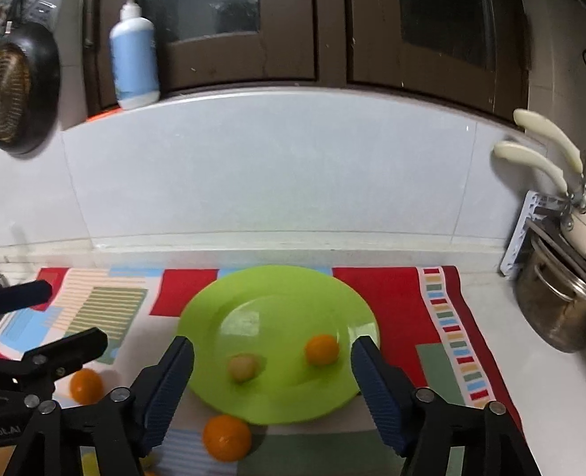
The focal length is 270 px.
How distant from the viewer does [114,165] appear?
0.31 meters

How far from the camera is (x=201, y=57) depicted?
1.004ft

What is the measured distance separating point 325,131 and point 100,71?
1.183 feet

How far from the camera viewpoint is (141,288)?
1.133ft

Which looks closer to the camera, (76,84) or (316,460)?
(316,460)

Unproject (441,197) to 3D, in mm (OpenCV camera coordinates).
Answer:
(214, -62, 351)

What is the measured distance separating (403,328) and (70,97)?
0.57 m

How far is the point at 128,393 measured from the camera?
64 mm

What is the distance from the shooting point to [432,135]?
12.06 inches

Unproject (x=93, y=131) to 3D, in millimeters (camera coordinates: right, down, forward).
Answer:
(-266, -156, 280)

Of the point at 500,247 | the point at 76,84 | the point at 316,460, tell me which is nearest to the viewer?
the point at 316,460

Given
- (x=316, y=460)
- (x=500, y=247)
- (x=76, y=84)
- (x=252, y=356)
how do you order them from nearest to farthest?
(x=316, y=460), (x=252, y=356), (x=76, y=84), (x=500, y=247)

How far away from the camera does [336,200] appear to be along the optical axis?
0.35 metres

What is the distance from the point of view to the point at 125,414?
0.06 m

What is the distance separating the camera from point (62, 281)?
340 millimetres

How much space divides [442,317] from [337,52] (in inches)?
14.90

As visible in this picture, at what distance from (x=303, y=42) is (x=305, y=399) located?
1.376 feet

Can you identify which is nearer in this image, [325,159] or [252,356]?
[252,356]

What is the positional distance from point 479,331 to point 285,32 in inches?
18.50

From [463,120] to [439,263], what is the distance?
0.22 m

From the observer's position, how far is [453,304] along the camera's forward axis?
328 mm

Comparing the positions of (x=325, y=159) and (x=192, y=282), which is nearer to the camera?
(x=325, y=159)

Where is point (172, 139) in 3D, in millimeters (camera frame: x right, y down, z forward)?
(-146, -126, 302)
